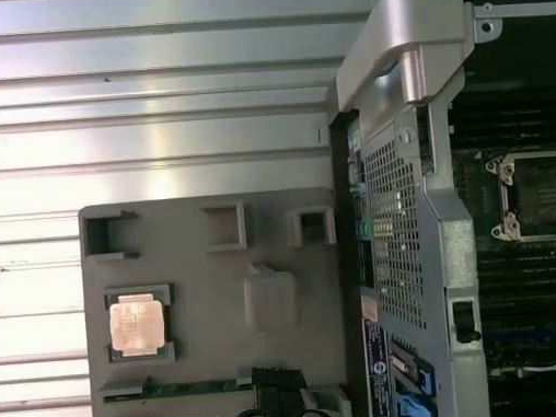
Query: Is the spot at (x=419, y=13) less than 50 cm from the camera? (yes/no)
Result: Yes.
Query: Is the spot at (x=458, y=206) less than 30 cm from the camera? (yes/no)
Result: Yes.
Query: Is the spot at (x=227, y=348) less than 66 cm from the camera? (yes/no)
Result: Yes.
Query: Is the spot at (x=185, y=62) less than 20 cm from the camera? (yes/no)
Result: No.
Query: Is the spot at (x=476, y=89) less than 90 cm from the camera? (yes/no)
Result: Yes.
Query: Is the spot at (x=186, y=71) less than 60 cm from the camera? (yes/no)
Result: Yes.
